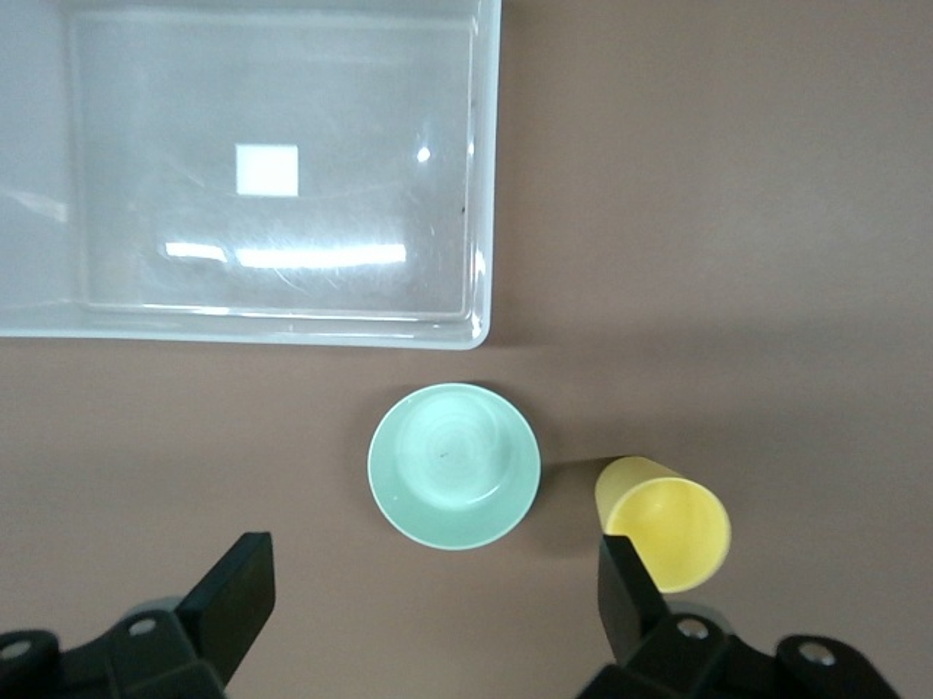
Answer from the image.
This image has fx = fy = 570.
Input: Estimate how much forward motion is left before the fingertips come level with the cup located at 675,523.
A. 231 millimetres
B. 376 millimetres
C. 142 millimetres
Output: A
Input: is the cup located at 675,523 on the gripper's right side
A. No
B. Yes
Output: B
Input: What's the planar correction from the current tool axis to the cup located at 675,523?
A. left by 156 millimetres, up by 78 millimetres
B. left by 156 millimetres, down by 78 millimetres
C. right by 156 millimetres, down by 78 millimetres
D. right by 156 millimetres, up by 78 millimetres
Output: C
